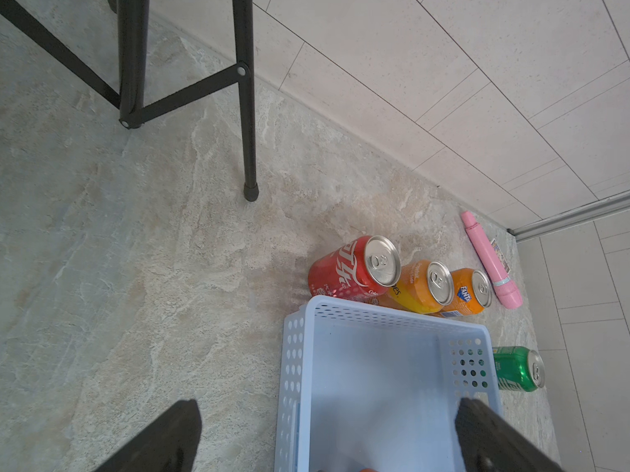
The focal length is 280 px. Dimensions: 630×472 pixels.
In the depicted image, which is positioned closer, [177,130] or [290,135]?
[177,130]

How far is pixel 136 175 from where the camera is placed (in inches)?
11.81

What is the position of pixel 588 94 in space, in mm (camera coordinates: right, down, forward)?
(447, -215, 440)

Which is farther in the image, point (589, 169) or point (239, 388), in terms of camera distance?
point (589, 169)

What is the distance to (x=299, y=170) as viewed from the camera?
16.49 inches

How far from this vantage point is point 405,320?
0.36 m

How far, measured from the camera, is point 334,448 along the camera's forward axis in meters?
0.31

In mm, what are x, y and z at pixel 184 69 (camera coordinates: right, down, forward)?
(-163, -196, 372)

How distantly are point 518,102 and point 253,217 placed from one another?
1.556ft

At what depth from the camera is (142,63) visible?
247 mm

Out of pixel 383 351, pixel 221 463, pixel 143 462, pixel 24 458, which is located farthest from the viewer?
pixel 383 351

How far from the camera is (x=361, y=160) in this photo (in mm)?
503

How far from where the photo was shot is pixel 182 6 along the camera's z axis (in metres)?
0.38

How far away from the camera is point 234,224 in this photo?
33.8cm

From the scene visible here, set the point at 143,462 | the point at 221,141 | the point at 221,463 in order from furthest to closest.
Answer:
1. the point at 221,141
2. the point at 221,463
3. the point at 143,462

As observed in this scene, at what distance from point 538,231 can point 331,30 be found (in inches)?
30.21

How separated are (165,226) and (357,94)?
13.92 inches

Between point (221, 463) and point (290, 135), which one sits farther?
point (290, 135)

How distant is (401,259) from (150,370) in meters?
0.39

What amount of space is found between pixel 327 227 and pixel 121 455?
356mm

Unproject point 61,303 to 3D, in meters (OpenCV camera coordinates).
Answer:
(-0.207, 0.052, 0.238)

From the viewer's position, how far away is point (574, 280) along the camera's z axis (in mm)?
677

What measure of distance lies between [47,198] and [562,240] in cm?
102.1
